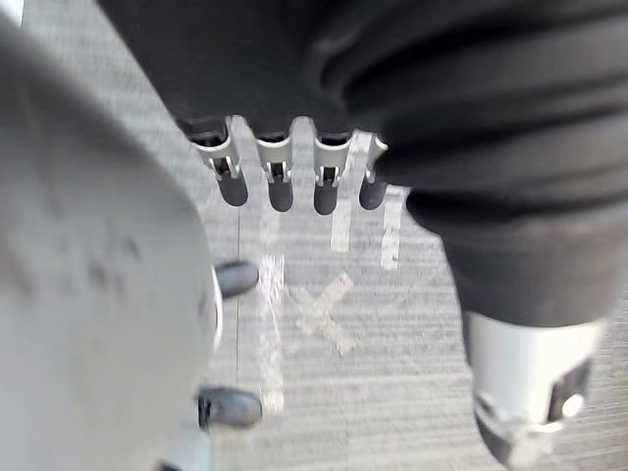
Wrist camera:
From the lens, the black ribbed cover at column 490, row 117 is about 4.8 cm away.
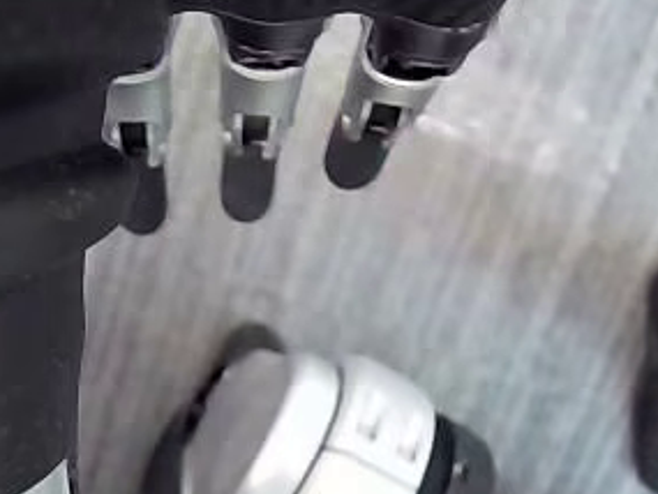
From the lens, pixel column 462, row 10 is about 11.8 cm away.
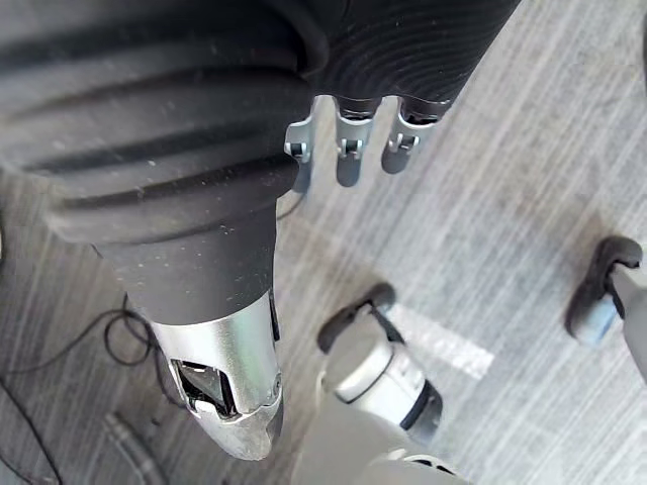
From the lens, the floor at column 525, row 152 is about 55.8 cm away.
